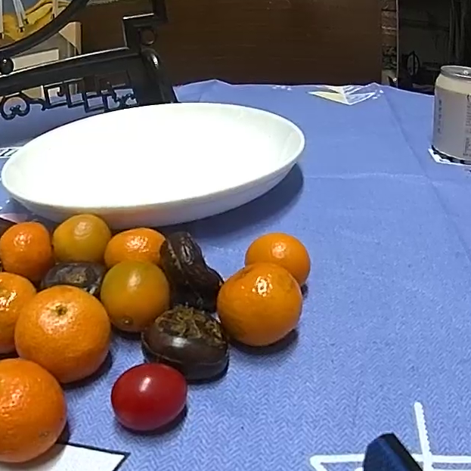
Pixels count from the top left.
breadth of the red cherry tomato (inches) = 1.2
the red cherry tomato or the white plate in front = red cherry tomato
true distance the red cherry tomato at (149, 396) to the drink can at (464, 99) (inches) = 15.7
